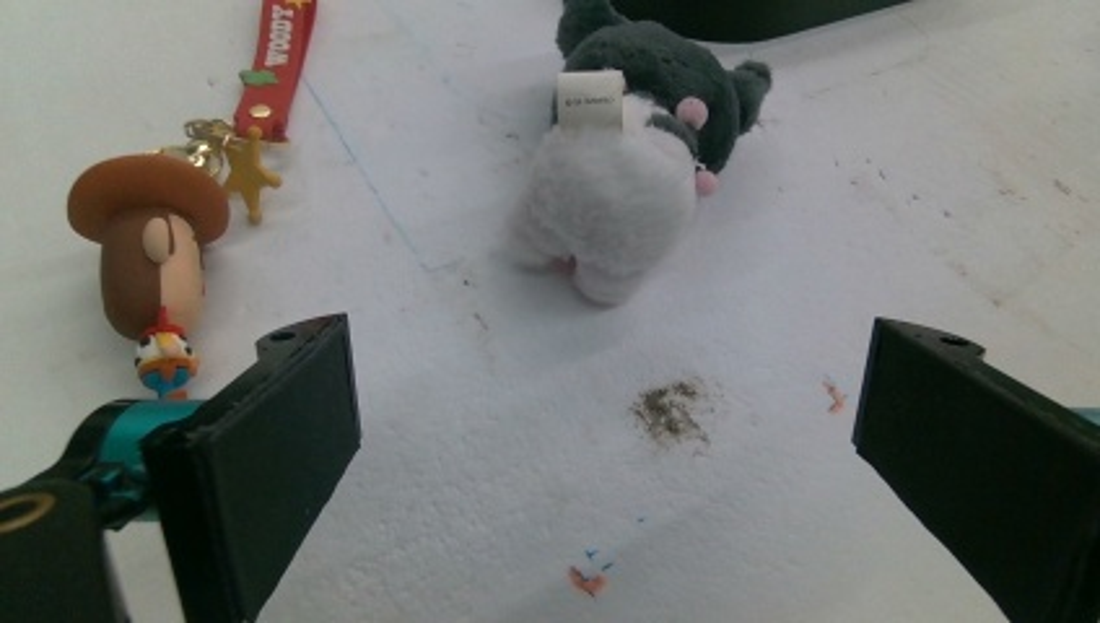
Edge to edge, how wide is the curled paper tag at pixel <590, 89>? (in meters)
0.016

